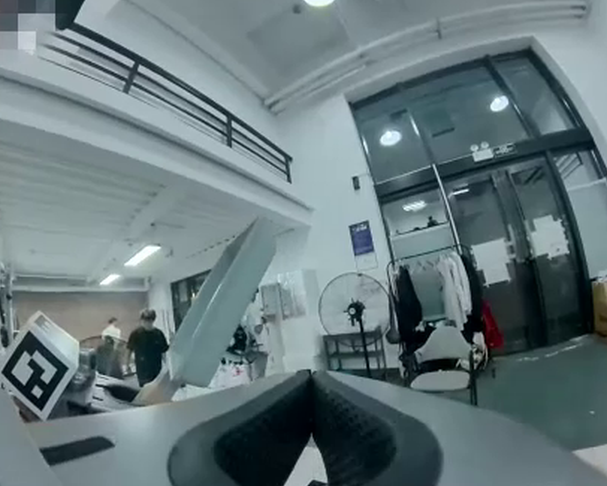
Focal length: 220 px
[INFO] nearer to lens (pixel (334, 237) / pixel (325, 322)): pixel (325, 322)
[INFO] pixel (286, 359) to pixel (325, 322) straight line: 1.04 m
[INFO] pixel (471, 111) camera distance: 2.92 m
